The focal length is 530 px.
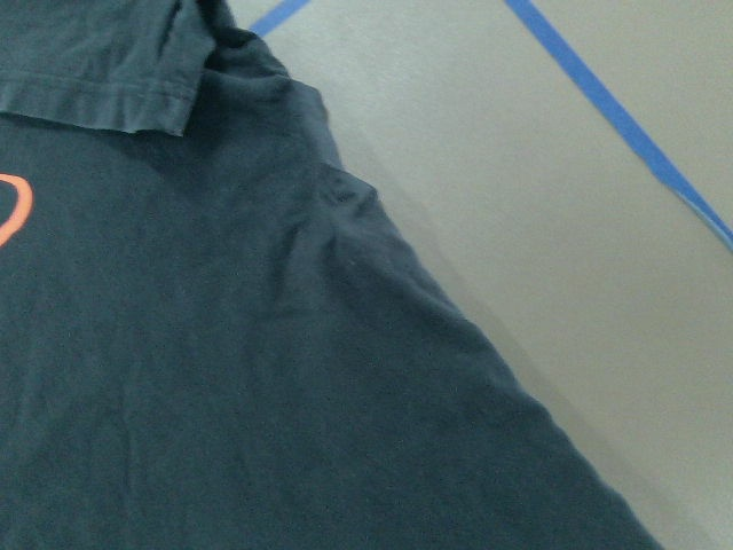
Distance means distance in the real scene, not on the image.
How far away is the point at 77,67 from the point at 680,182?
0.310 m

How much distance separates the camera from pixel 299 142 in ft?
0.889

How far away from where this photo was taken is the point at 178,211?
0.275m

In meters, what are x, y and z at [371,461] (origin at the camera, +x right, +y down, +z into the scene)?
(0.002, 0.085, 0.241)

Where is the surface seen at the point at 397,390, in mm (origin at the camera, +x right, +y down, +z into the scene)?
(14, 54, 244)

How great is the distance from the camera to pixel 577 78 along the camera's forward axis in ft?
0.838

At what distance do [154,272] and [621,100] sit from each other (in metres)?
0.244

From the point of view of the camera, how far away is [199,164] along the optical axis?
0.908ft

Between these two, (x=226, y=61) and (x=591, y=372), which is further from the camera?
(x=226, y=61)

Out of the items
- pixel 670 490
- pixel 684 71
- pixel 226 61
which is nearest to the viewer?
pixel 670 490

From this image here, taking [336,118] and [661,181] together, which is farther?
[336,118]

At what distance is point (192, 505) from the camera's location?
0.248m

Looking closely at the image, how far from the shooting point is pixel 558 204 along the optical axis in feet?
0.820

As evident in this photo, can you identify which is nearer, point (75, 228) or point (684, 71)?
point (684, 71)

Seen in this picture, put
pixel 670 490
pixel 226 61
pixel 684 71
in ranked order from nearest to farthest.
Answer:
pixel 670 490, pixel 684 71, pixel 226 61

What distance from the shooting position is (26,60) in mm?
293

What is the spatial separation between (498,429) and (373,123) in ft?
0.520

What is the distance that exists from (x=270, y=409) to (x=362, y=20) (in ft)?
0.664

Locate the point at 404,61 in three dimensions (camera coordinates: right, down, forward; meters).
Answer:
(0.019, -0.108, 0.269)

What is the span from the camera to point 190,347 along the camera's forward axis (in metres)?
0.259

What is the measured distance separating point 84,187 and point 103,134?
30 millimetres

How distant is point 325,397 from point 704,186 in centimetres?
19.9

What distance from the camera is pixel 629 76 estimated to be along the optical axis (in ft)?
0.827
